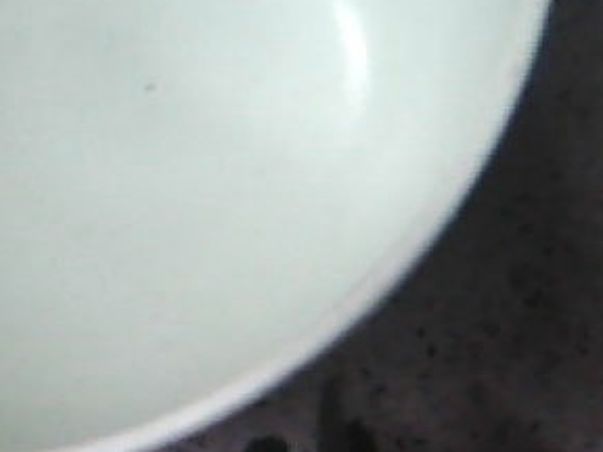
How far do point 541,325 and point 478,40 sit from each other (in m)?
0.044

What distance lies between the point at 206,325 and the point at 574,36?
0.237 feet

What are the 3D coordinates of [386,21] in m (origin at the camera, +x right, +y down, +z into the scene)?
(0.013, -0.032, 0.159)

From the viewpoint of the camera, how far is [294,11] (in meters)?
0.169

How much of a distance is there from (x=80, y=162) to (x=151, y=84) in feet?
0.058

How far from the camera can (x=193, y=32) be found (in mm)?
173

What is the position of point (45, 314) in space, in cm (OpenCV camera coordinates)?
(-3.9, 1.4, 15.7)

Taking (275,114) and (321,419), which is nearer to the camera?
(321,419)

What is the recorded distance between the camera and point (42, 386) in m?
0.141

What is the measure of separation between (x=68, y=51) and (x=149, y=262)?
4.2 centimetres

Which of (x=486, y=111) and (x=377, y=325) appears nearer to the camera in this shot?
(x=486, y=111)

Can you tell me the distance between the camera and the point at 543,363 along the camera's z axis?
147mm

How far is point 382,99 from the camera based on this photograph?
0.158 m

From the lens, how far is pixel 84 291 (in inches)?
6.31

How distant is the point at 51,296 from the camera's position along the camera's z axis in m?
0.160

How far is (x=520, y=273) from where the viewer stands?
0.151 m

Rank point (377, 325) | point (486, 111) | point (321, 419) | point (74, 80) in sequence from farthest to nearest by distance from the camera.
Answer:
point (74, 80) > point (377, 325) > point (321, 419) > point (486, 111)

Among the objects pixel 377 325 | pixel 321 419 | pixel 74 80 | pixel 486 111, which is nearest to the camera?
pixel 486 111

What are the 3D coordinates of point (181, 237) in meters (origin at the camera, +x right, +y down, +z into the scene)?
(-0.019, 0.002, 0.163)

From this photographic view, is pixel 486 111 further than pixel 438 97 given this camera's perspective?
No

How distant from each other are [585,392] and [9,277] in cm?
8.9

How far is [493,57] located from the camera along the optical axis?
0.116m

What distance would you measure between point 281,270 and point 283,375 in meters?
0.059
